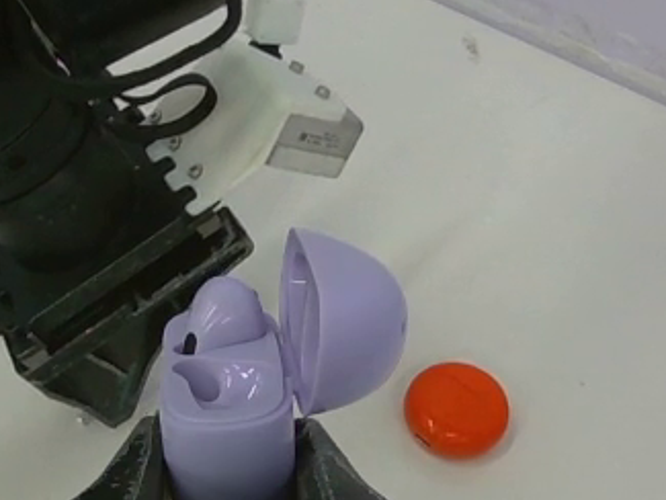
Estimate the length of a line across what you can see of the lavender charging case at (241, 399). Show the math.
Actual size ≈ 4.7 cm
Endpoints: (172, 494), (353, 248)
Size in the image = √((353 − 172)² + (494 − 248)²) = 305 px
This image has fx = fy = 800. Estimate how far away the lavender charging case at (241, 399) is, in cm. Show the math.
Depth = focal length × actual size ÷ size in the image = 800 × 4.7 ÷ 305 = 12.3 cm
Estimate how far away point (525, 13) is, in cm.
57.9
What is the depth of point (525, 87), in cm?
55.1
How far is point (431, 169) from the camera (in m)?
0.501
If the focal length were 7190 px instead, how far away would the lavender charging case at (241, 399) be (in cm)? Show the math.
Depth = focal length × actual size ÷ size in the image = 7190 × 4.7 ÷ 305 = 110.8 cm
